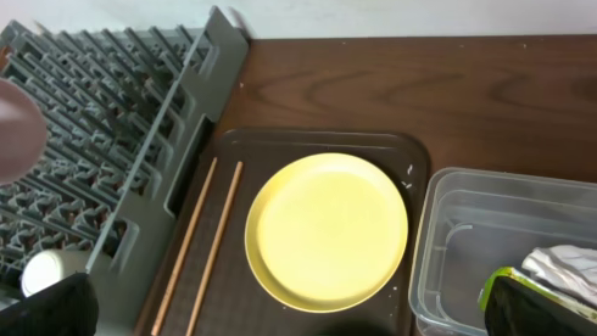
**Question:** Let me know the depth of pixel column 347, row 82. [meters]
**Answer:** Depth: 0.559 meters.

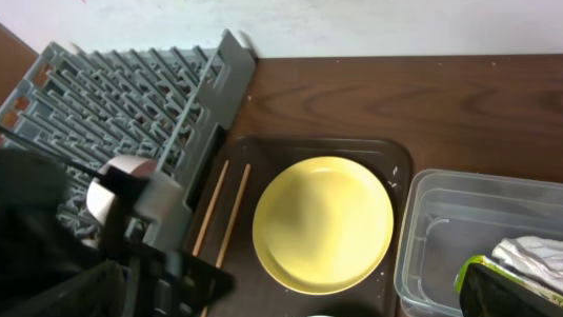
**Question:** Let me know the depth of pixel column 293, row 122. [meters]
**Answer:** Depth: 0.566 meters.

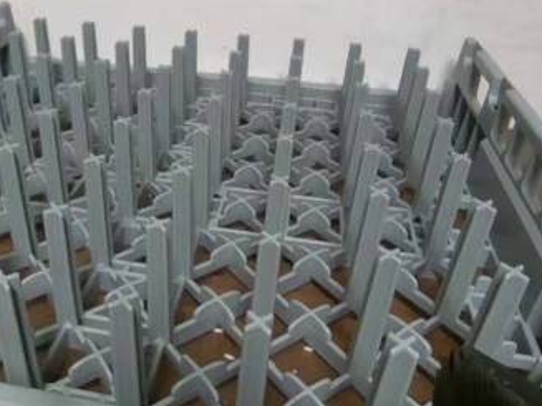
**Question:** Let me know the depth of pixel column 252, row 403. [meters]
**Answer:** Depth: 0.217 meters.

